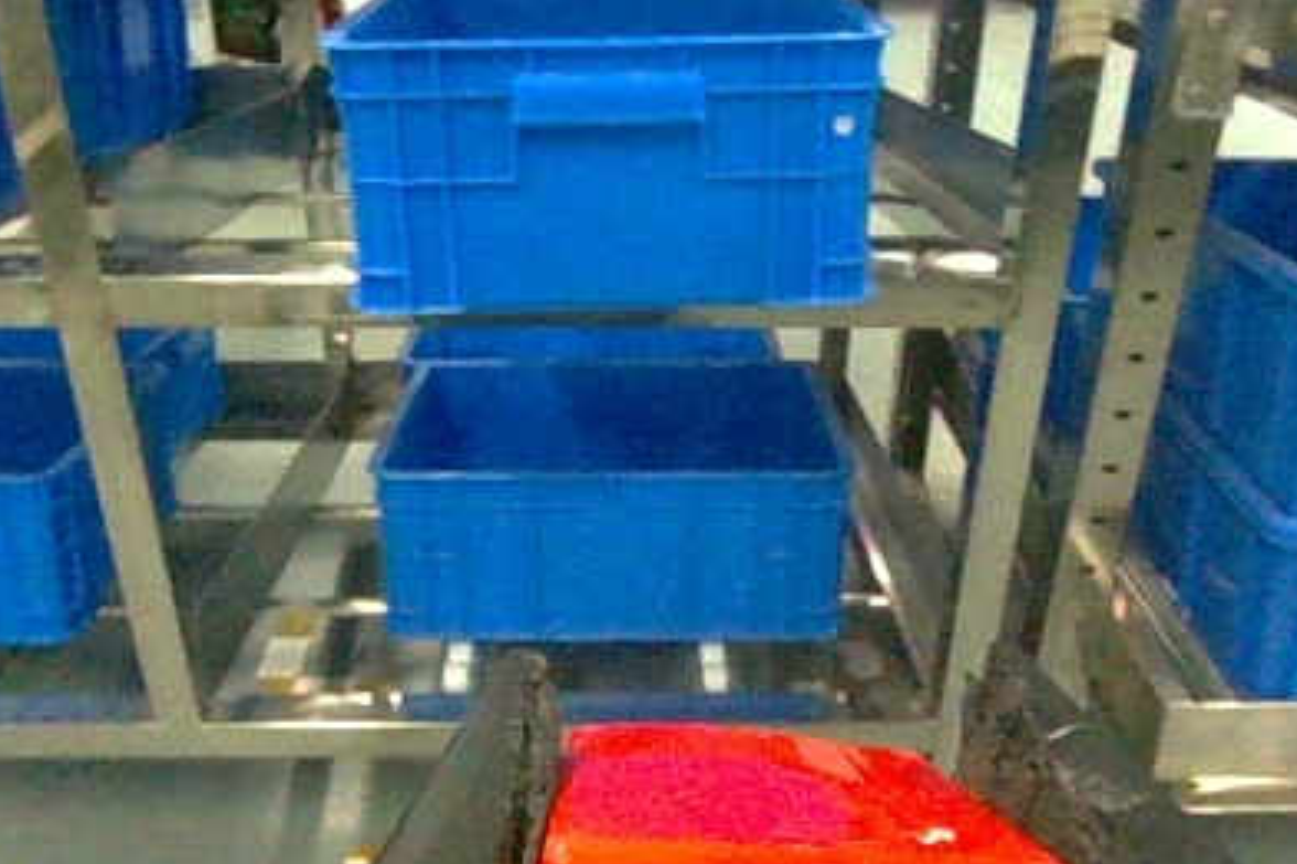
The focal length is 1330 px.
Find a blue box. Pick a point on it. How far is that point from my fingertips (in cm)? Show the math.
Where the fingertips would meet: at (762, 699), depth ≈ 10.1 cm
Blue box: at (593, 501), depth ≈ 114.8 cm
Forward = object depth − fingertip depth = 114.8 − 10.1 = 104.7 cm
Right of the fingertips ≈ -5.2 cm
Down from the fingertips ≈ 6.6 cm
Total distance = √(forward² + right² + down²) = √(104.7² + (-5.2)² + 6.6²) = 105.0 cm
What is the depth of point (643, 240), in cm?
78.2
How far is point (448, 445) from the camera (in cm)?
141.0
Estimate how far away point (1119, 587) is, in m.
1.146
